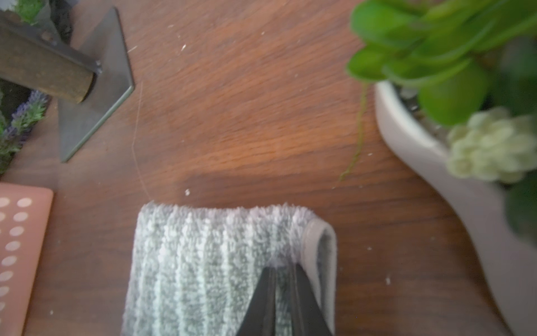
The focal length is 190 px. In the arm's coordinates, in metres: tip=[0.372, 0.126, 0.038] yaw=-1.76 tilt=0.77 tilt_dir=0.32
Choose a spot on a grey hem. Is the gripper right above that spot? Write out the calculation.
Grey hem: pixel (312, 242)
Going straight down, the gripper lands at: (290, 264)
Gap right in the image ≈ 0.020 m
Gap up in the image ≈ 0.017 m
Image right, in the arm's axes = (cos(yaw), sin(yaw)) = (cos(-1.76), sin(-1.76)) = (-0.188, -0.982)
Image up, in the arm's axes = (-sin(yaw), cos(yaw)) = (0.982, -0.188)
Move = gap right × image right + gap up × image up = 0.020 × (-0.188, -0.982) + 0.017 × (0.982, -0.188) = (0.013, -0.023) m
Goal = tip + move = (0.372, 0.126) + (0.013, -0.023) = (0.385, 0.103) m
Length of the move = √(0.013² + (-0.023)²) = 0.026 m
Lined up (within 0.02 m)? 0.026 ≥ 0.02, so no
